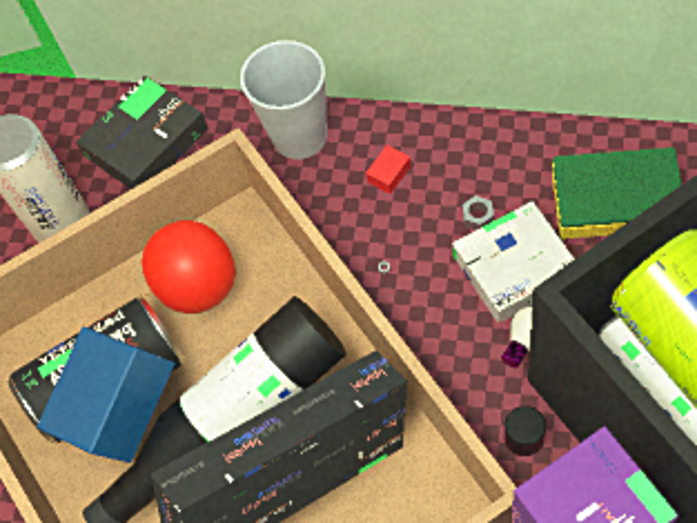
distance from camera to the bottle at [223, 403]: 84.9 centimetres.
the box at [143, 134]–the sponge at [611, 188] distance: 42.0 centimetres.
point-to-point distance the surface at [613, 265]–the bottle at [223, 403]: 30.3 centimetres.
